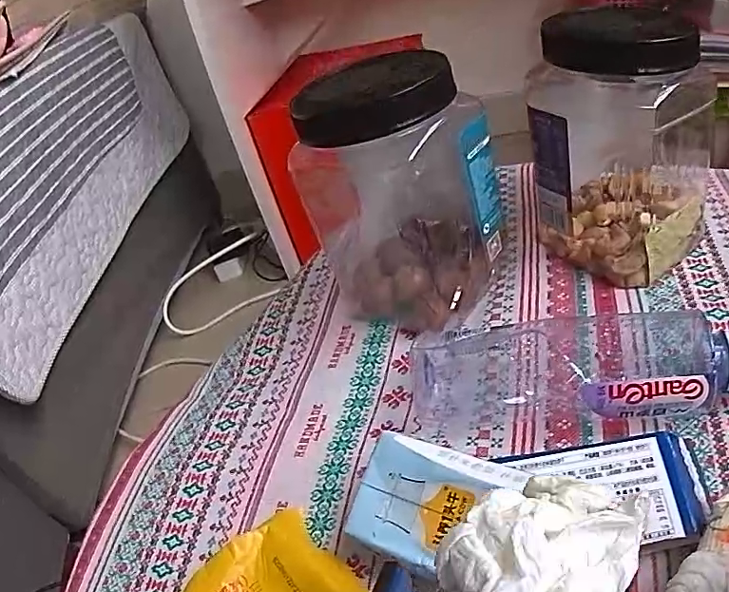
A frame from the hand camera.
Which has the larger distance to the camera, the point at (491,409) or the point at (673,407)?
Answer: The point at (491,409)
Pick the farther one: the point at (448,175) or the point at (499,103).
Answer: The point at (499,103)
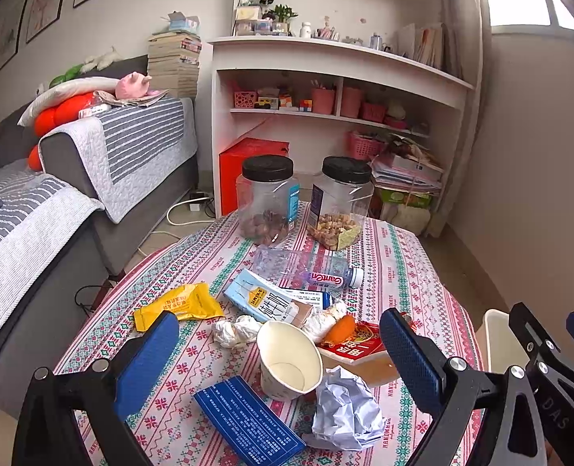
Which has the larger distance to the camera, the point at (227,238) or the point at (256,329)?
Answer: The point at (227,238)
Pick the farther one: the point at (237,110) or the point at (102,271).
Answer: The point at (237,110)
